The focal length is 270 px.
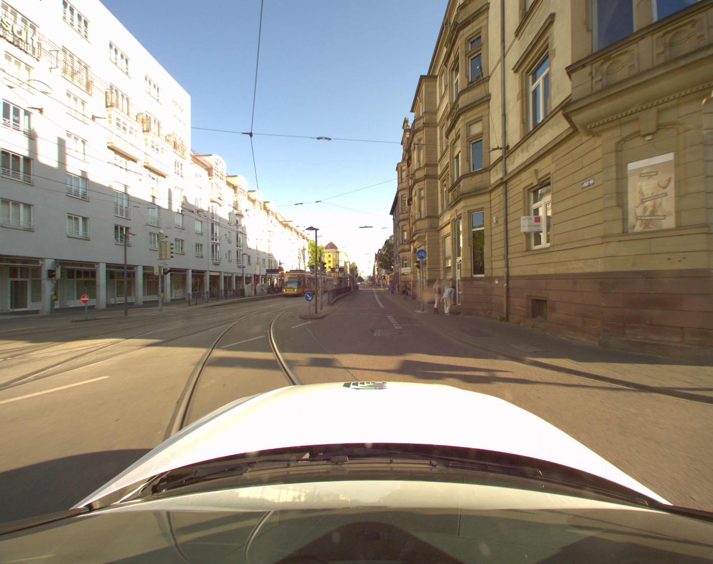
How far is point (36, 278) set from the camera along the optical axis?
1898 cm

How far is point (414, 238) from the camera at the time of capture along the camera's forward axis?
2252 cm

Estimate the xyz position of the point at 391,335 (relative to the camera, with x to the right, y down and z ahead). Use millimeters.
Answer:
(867, 1539, 7637)

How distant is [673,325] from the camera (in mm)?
5239

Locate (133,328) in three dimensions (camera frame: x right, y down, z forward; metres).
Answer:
(-6.92, 1.46, 8.10)

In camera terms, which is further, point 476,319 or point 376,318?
point 376,318

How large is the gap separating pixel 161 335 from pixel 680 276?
11606mm

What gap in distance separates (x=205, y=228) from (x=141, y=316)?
966 inches

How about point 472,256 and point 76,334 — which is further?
point 472,256

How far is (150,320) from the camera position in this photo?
10.4 m

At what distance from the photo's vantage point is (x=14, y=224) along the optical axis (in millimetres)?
15242

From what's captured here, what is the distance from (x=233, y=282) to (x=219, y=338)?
36978 mm

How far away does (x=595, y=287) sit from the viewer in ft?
20.9

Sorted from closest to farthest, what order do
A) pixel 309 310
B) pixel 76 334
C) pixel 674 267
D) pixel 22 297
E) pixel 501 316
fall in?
pixel 674 267 → pixel 76 334 → pixel 501 316 → pixel 309 310 → pixel 22 297

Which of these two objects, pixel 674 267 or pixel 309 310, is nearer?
pixel 674 267

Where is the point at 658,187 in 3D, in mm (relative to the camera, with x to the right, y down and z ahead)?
(6156, -1908, 5531)

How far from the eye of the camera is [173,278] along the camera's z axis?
3189cm

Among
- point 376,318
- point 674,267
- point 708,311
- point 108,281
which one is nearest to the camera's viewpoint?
point 708,311

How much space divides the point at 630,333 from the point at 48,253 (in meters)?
28.0

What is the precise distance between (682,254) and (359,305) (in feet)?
54.7

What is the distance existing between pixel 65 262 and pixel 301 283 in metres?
20.4

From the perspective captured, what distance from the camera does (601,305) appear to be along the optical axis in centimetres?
607

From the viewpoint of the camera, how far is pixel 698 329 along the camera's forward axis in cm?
501
